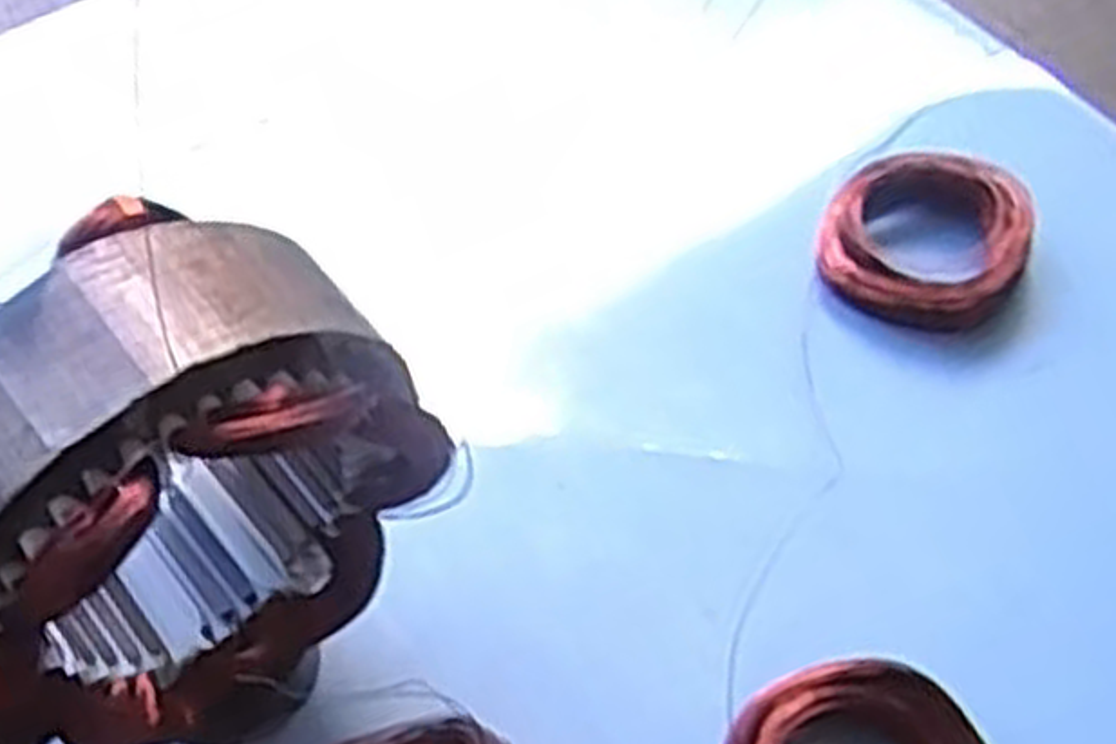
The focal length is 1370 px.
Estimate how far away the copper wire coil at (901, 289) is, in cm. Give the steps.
Endpoints: (816, 239), (1033, 239)
True span ≈ 6.9 cm
Span in pixels = 1033 − 816 = 217 px
Distance = focal length × true span / span in pixels = 1370 × 6.9 / 217 = 43.6 cm
